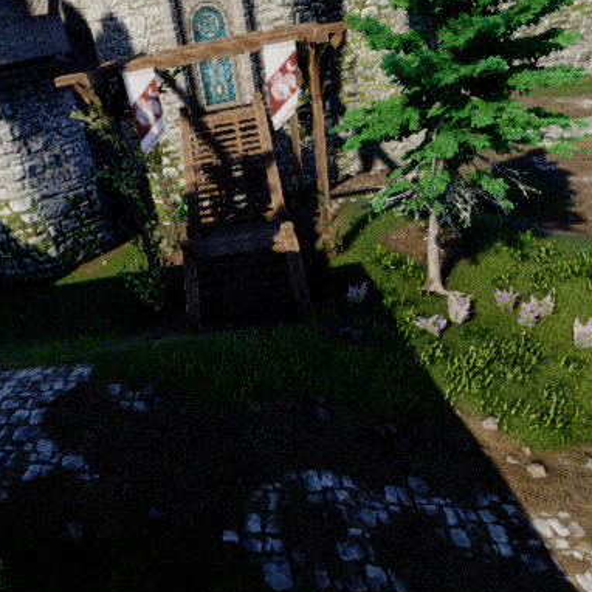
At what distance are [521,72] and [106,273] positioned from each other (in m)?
16.4

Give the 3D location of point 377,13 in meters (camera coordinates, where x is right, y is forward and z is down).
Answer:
(3.68, 25.52, -13.51)

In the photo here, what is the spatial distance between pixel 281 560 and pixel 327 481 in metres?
1.70

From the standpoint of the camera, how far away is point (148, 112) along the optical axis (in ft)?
44.0

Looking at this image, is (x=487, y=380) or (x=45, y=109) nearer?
(x=487, y=380)

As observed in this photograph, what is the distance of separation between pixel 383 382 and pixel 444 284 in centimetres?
586

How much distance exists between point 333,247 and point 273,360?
6902mm

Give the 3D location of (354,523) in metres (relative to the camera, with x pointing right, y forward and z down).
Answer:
(0.86, 7.61, 3.53)

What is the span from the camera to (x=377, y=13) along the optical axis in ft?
83.7

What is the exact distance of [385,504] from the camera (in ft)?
26.5

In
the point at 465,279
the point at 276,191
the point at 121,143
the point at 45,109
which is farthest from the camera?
the point at 45,109

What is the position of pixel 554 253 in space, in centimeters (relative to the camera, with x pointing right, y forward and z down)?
(746, 1583, -117)

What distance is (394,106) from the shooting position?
13.8 meters

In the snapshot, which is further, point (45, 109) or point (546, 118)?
point (45, 109)

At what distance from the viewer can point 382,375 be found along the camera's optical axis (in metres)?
10.2

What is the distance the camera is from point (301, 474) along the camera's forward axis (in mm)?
8144

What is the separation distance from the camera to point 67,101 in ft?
68.3

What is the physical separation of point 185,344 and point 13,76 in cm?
1432

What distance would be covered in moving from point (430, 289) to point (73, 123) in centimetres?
1663

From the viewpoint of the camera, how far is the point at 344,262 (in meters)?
16.0

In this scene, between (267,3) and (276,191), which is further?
(267,3)

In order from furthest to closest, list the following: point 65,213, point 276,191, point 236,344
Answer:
point 65,213 > point 276,191 > point 236,344

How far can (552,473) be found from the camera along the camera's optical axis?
9406mm
